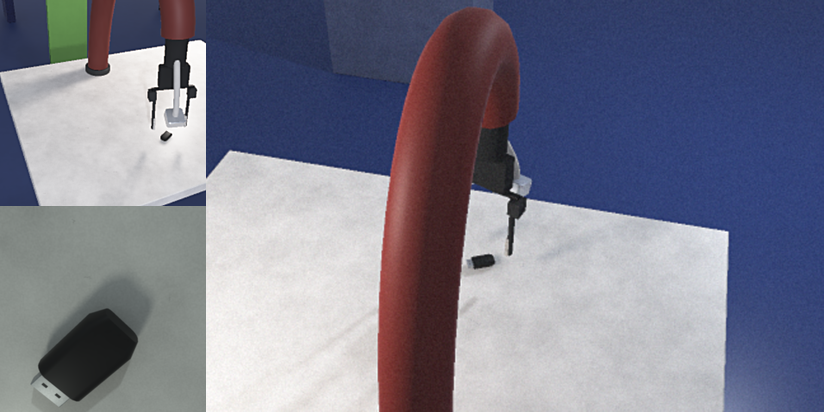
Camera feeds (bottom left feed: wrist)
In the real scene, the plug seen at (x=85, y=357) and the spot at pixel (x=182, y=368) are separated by 0.039 m, point to point.
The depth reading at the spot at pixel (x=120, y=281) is 0.107 m.
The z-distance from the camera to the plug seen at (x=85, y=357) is 0.107 m.
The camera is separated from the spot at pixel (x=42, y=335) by 0.117 m.
